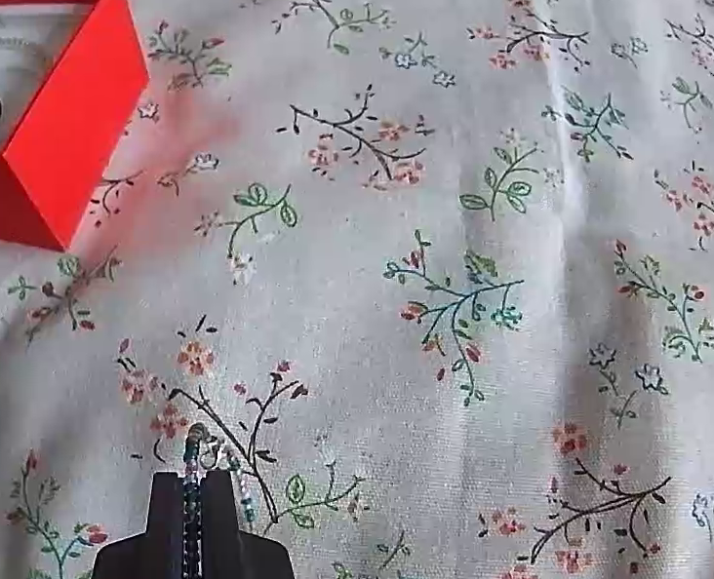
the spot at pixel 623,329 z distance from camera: 18.7 cm.
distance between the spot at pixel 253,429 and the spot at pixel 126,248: 7.6 cm.
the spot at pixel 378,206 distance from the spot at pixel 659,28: 19.1 cm.
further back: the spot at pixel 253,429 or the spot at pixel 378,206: The spot at pixel 378,206.
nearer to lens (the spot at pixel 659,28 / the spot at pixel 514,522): The spot at pixel 514,522.
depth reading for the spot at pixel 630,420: 17.1 cm.
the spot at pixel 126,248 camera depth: 18.9 cm.
